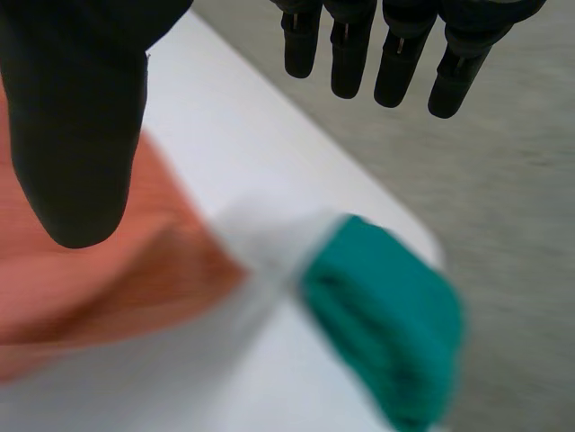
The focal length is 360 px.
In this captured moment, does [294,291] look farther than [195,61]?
No

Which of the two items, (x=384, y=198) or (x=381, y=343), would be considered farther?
(x=384, y=198)

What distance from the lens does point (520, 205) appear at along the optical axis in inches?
23.75

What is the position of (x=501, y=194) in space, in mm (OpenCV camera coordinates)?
(375, -31, 607)

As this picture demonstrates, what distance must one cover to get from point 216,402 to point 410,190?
54.0 cm

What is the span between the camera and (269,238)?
14.58 inches

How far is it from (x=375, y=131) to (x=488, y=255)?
0.314m

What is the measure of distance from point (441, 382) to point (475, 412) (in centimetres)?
73.4

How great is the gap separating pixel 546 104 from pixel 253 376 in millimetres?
574

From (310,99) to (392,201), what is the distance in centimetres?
24.3

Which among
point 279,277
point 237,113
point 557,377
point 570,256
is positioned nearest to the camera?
point 279,277

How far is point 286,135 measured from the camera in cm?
55.7

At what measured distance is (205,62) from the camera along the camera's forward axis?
1.806 feet

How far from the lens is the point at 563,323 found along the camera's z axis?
66.3 cm

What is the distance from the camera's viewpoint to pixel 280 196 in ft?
1.422

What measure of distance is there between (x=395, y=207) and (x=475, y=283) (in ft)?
0.753

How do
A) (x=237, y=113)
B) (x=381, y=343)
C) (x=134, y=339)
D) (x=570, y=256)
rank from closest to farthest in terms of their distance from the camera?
(x=134, y=339) < (x=381, y=343) < (x=237, y=113) < (x=570, y=256)

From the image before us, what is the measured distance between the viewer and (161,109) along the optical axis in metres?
0.399

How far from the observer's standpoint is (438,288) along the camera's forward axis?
16.05 inches

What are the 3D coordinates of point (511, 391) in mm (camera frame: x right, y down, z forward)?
(500, 393, 772)

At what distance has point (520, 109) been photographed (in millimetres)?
545

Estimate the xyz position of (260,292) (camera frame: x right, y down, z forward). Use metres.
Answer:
(-0.021, 0.071, 0.316)
